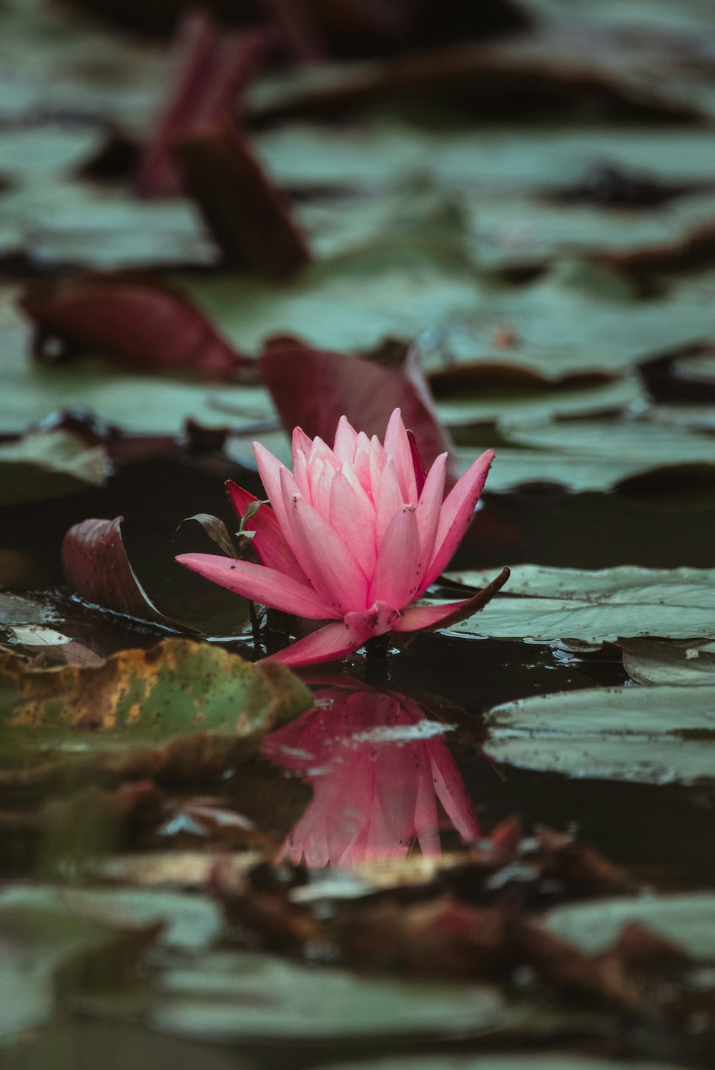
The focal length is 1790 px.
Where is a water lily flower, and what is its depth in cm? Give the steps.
Position in the image: (350, 537)
Opposite edges: (215, 582), (478, 496)
Size in the image = √((478 − 215)² + (582 − 496)²) = 277 px
Physical size ≈ 11.1 cm
Depth = focal length × physical size / size in the image = 1790 × 11.1 / 277 = 71.7 cm
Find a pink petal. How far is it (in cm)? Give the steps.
Position in the image: (258, 583)
Opposite edges: (180, 556), (329, 611)
Size in the image = √((329 − 180)² + (611 − 556)²) = 159 px
Physical size ≈ 6.4 cm
Depth = focal length × physical size / size in the image = 1790 × 6.4 / 159 = 72.1 cm
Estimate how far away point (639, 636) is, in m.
0.750
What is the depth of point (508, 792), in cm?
65.3
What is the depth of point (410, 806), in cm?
64.8
